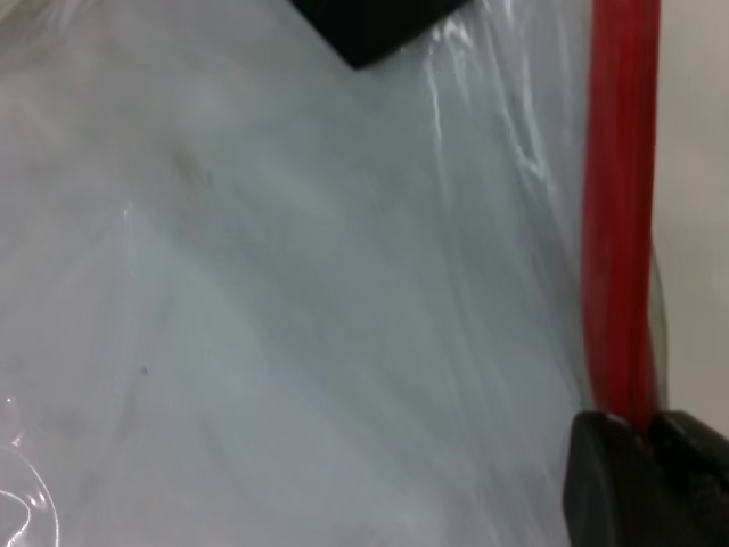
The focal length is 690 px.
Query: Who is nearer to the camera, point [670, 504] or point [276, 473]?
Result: Point [670, 504]
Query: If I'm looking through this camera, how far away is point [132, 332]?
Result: Around 26 cm
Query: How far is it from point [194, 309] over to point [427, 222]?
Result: Around 9 cm
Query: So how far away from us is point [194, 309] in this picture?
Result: Around 26 cm
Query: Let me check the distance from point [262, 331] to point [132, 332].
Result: Around 5 cm
